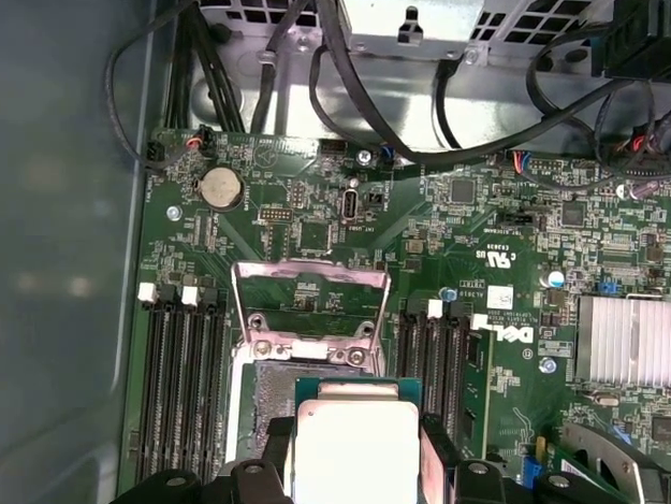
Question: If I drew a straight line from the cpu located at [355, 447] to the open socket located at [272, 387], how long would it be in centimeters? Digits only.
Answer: 7.7

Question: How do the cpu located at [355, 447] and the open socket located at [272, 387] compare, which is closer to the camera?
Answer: cpu

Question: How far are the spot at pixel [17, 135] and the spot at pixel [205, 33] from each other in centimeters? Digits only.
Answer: 12.9

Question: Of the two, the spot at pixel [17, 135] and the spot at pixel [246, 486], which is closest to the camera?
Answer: spot at pixel [246, 486]

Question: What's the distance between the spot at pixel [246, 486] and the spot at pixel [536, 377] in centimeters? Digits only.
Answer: 17.1

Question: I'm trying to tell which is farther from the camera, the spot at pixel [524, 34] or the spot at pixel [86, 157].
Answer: spot at pixel [524, 34]

